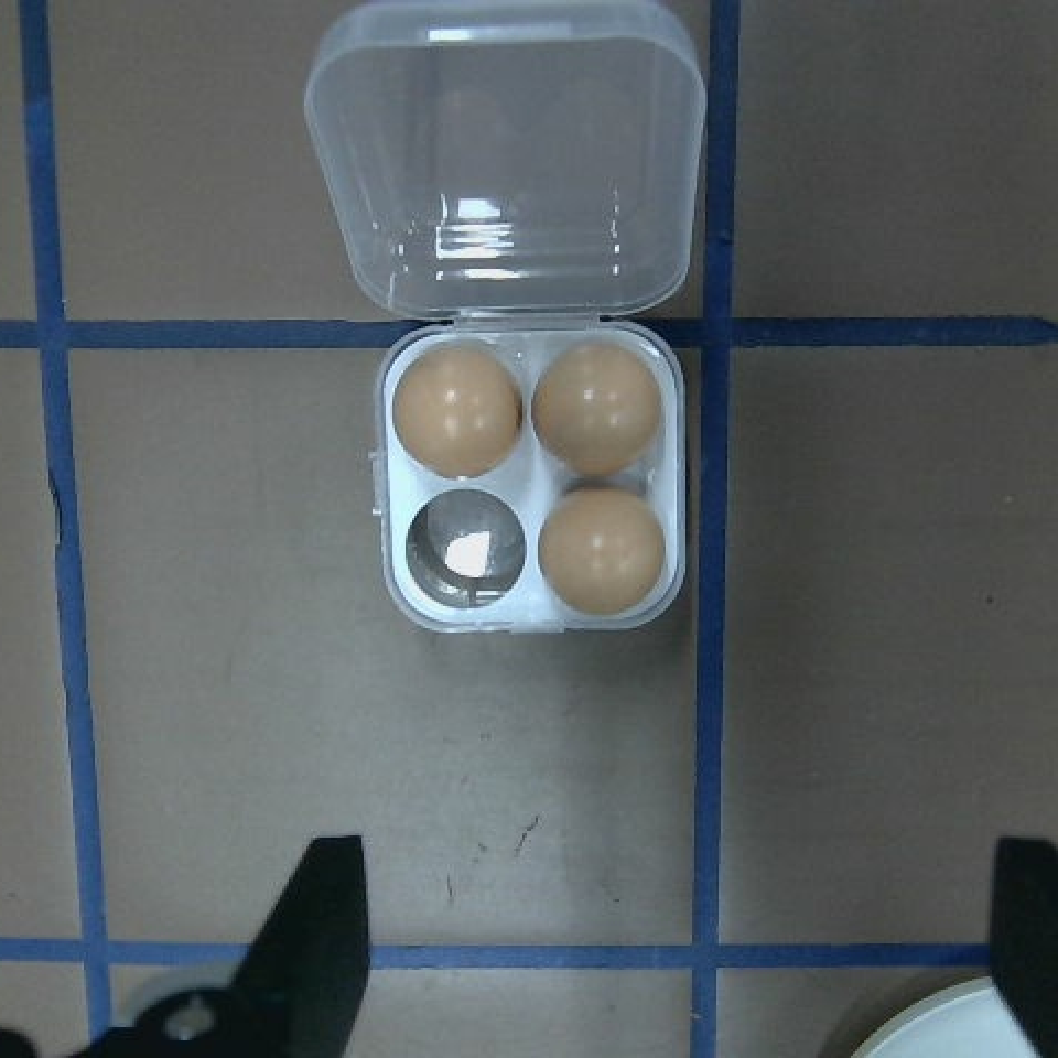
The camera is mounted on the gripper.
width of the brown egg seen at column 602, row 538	4.0 centimetres
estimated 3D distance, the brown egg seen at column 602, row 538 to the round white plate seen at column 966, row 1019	25.1 centimetres
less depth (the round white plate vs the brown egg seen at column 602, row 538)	The brown egg
